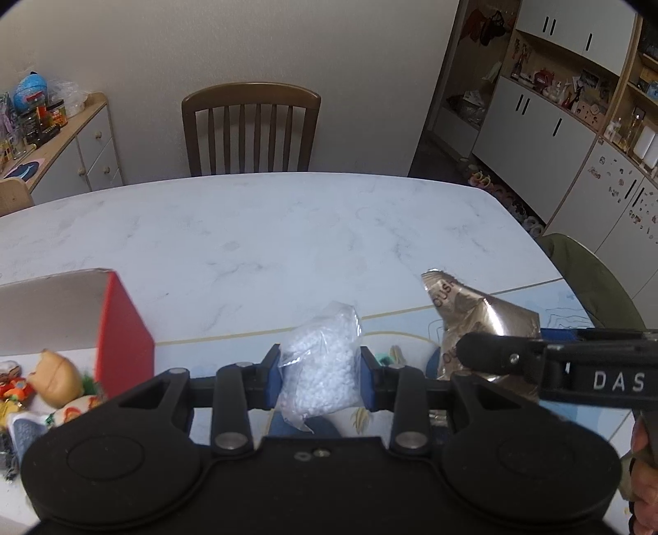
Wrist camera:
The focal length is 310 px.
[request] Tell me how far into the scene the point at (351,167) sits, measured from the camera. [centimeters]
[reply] 126.5 centimeters
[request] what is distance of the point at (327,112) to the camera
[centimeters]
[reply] 104.5 centimeters
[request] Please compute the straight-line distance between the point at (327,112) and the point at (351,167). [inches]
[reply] 11.2 inches
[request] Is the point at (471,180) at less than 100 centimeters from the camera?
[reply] no
